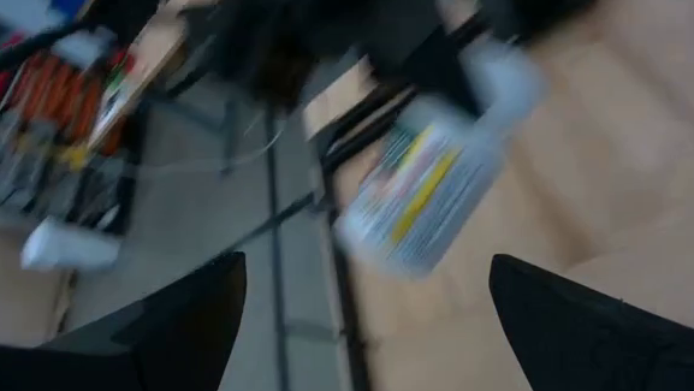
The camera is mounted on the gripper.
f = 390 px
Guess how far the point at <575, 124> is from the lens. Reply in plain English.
Depth: 41.0 cm.
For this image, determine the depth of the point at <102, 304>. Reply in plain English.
That's 344.2 cm.
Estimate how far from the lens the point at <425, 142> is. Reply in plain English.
Its depth is about 15.2 cm.
